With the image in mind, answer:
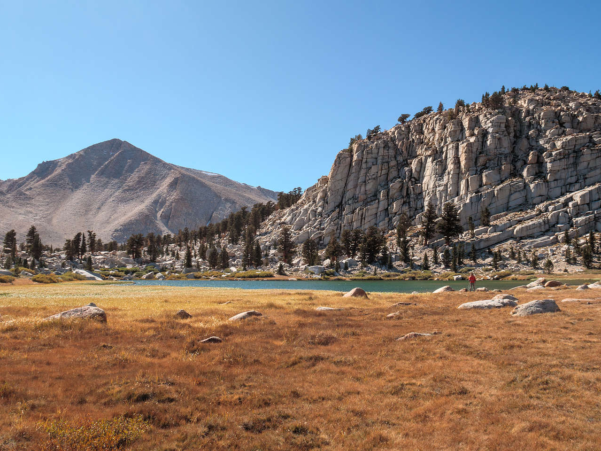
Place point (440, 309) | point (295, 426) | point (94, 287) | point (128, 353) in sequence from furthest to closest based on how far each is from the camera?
point (94, 287)
point (440, 309)
point (128, 353)
point (295, 426)

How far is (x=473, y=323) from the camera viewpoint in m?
23.5

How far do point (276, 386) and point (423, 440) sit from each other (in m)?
5.75

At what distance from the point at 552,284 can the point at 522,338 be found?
46.0 m

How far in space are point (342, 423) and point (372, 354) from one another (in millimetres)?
7365

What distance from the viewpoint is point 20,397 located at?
419 inches

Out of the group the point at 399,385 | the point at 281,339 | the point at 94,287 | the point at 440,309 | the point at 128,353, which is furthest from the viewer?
the point at 94,287

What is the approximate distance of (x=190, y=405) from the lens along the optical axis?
1086 cm

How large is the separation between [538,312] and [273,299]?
28.1m

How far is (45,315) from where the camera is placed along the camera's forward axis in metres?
23.6

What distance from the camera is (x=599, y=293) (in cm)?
3869

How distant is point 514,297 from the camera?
35.5 meters

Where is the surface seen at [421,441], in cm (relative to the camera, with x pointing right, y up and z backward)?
(328, -582, -874)

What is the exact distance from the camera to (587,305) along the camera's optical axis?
29.0m

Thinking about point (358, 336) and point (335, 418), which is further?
point (358, 336)

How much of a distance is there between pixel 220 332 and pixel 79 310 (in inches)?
416

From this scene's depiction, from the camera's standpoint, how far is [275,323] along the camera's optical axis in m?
24.0

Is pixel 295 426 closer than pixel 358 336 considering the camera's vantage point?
Yes

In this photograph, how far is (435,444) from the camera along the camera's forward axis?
8.56 meters

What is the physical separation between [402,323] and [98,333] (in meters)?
20.0

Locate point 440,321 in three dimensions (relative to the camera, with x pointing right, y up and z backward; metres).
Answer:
(10.74, -7.37, -24.84)

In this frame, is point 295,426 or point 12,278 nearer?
point 295,426

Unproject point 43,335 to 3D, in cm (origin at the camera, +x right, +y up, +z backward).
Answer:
(-1356, -586, -1770)
